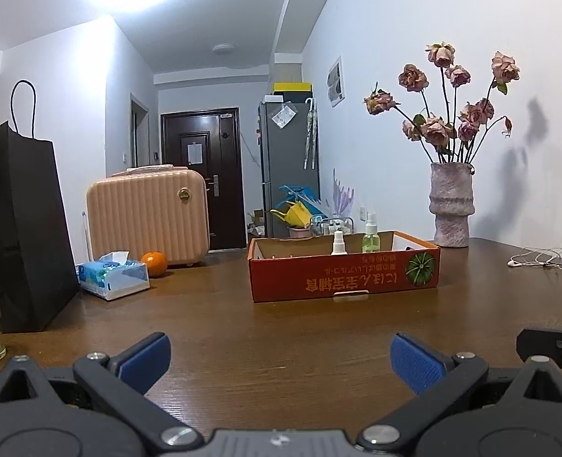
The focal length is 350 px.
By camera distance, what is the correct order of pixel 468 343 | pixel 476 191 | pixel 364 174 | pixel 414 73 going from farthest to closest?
1. pixel 364 174
2. pixel 476 191
3. pixel 414 73
4. pixel 468 343

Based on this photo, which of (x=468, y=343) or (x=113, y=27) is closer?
(x=468, y=343)

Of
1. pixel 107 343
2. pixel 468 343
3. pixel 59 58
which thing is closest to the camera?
pixel 468 343

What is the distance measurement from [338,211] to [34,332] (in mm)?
2570

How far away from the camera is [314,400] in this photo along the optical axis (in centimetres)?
27.4

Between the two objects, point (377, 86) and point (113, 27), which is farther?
point (113, 27)

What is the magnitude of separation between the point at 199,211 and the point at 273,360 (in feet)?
1.729

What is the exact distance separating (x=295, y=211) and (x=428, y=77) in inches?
76.00

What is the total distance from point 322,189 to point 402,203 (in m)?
1.668

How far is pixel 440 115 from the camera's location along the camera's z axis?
1.221 m

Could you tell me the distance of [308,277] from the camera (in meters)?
0.540

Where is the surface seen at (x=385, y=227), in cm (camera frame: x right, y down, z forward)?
(60.2, -1.2, 192.6)

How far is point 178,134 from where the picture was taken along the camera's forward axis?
191.77 inches

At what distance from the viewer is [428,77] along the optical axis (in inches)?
50.05

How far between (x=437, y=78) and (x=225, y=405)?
1.389 metres

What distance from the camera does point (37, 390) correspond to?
0.205 feet

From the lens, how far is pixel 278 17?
3.143 m

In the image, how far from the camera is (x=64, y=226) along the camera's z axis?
2.011 feet

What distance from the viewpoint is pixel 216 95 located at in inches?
190.87

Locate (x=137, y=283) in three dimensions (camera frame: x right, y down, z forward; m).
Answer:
(-0.278, 0.103, 0.625)

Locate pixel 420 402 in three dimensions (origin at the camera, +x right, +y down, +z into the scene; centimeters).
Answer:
(3.2, 3.9, 6.7)

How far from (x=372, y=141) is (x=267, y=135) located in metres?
1.558

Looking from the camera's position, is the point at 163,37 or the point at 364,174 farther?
the point at 163,37
